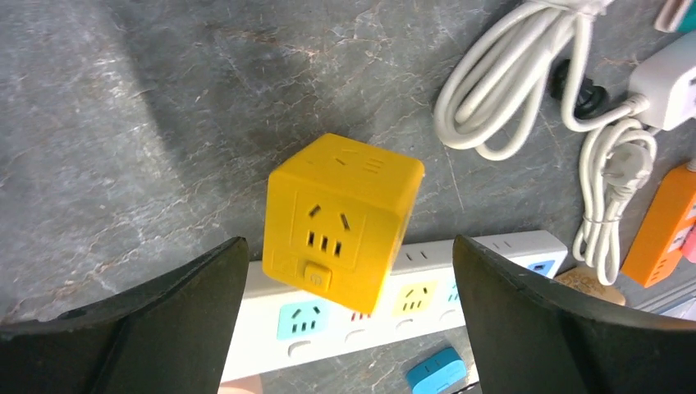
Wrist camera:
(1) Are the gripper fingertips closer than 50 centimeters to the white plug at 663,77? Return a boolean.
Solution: true
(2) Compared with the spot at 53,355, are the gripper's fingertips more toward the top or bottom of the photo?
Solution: top
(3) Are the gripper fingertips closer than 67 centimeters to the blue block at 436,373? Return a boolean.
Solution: true
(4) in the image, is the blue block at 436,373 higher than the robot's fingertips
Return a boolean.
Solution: false
